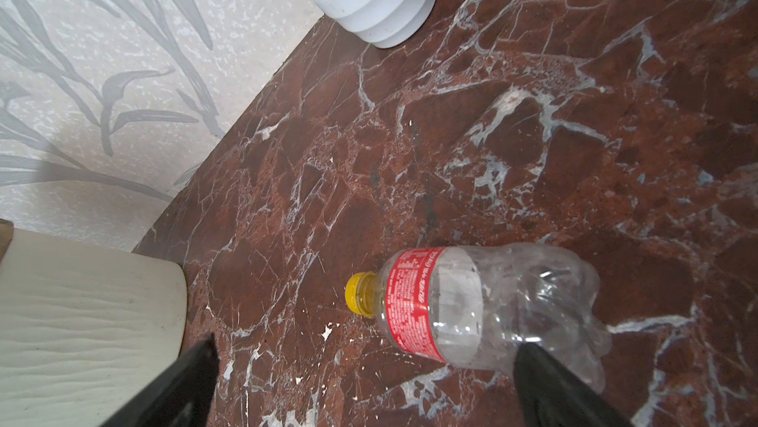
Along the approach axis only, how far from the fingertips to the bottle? 46 millimeters.
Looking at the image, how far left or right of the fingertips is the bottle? 49 millimeters right.
